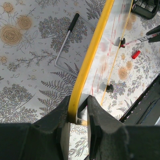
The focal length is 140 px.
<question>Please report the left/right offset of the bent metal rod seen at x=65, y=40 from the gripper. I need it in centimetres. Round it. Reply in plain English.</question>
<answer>With respect to the gripper tips, the lateral displacement of the bent metal rod seen at x=65, y=40 is 4 centimetres to the left.</answer>
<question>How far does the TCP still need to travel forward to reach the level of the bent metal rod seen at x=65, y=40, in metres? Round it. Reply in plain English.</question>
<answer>Along the gripper's pointing direction, the bent metal rod seen at x=65, y=40 lies ahead of the fingertips by 0.22 metres.</answer>
